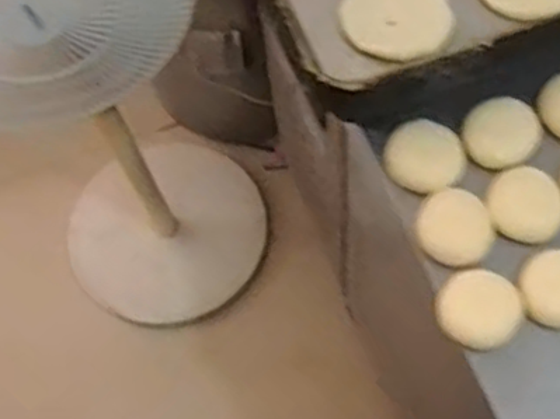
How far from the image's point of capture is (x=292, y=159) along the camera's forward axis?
5.450 feet

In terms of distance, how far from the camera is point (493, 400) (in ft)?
2.124

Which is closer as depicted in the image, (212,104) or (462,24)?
(462,24)

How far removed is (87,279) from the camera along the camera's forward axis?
1.573 meters

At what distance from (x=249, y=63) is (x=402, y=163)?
704 millimetres

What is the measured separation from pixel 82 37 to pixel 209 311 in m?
0.714

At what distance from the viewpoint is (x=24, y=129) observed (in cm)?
186.4

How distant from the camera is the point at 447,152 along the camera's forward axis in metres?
0.724

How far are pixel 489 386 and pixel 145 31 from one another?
524mm

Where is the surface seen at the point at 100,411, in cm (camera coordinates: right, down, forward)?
(-30.0, 34.4, 144.8)

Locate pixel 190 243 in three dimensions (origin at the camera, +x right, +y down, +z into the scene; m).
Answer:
(-0.156, 0.061, 1.512)

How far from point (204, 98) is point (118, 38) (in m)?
0.596

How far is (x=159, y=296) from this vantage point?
151.0 centimetres

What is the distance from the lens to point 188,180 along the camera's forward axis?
1561mm

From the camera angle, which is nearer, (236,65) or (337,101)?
(337,101)

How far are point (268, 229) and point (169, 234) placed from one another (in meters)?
0.178

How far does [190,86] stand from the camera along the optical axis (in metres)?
1.477

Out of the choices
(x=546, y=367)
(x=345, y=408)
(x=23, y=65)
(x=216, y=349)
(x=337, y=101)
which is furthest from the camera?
(x=216, y=349)

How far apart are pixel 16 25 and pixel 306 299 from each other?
72.2 cm

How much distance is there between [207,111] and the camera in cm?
153.1

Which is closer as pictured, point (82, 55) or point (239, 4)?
point (82, 55)

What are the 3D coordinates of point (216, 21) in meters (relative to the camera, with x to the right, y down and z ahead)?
(-0.095, -0.294, 1.344)

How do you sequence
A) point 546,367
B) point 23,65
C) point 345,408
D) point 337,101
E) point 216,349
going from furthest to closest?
point 216,349 → point 345,408 → point 23,65 → point 337,101 → point 546,367
